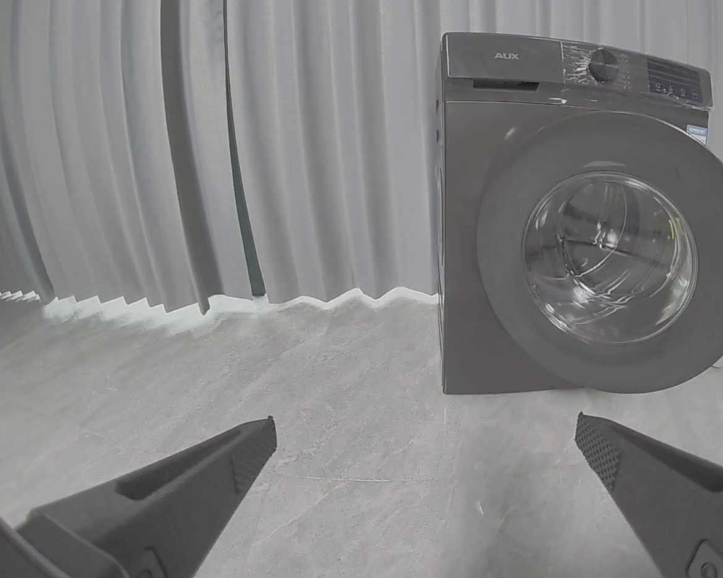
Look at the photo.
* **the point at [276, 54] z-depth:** 91.5 cm
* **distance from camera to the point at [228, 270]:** 131.4 cm
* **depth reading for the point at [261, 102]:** 101.6 cm
